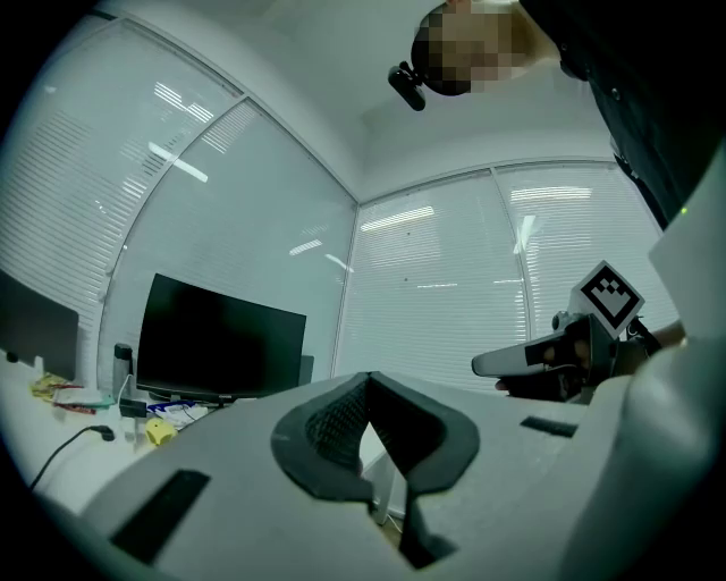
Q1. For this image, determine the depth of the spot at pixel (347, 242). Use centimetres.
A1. 141.2 cm

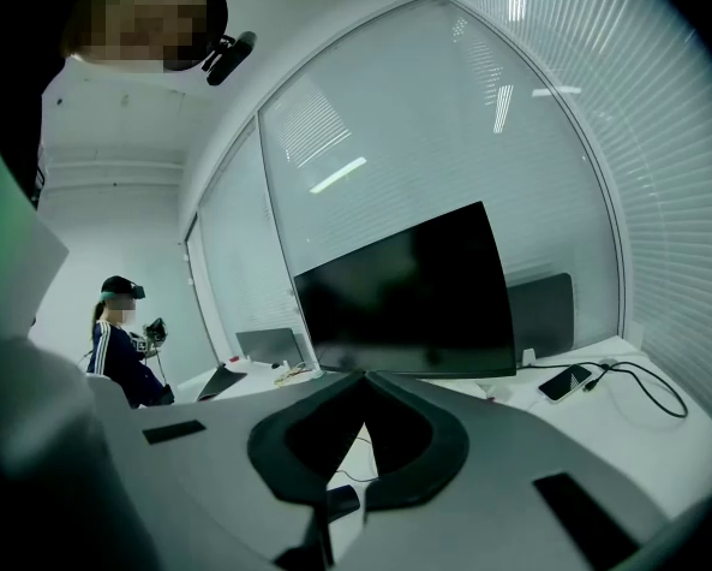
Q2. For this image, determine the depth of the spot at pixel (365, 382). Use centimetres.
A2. 9.9 cm

